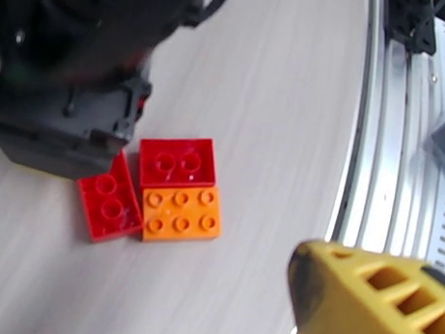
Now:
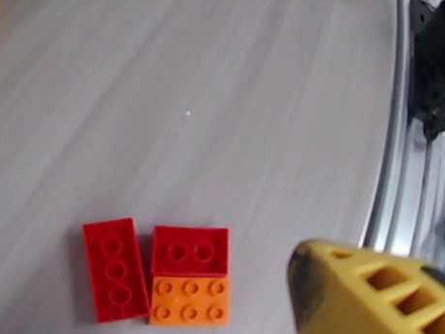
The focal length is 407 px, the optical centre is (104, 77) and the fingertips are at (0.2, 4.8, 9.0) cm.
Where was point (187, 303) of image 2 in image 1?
[179, 214]
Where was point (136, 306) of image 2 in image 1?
[128, 219]
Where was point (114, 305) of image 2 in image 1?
[107, 220]
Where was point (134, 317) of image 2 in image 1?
[127, 230]
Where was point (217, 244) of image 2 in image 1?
[203, 154]
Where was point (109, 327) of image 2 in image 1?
[105, 247]
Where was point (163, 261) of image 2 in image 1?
[151, 172]
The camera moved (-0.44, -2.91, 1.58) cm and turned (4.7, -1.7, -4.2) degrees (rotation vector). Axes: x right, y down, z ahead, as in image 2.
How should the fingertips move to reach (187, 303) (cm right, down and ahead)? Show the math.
In image 1: (179, 214)
Lens distortion: too large to triangulate
Depth: about 20.9 cm
Right of the camera: about 5.0 cm
Down from the camera: about 13.5 cm
Offset = (right, down, depth) - fingertips = (5.0, 13.5, 20.9) - (0.2, 4.8, 9.0) = (4.8, 8.7, 11.9) cm
Between the fingers? no
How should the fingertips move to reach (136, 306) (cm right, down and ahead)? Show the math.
In image 1: (128, 219)
Lens distortion: too large to triangulate
Depth: about 20.8 cm
Right of the camera: about 1.9 cm
Down from the camera: about 13.4 cm
Offset = (right, down, depth) - fingertips = (1.9, 13.4, 20.8) - (0.2, 4.8, 9.0) = (1.7, 8.6, 11.8) cm
Between the fingers? no
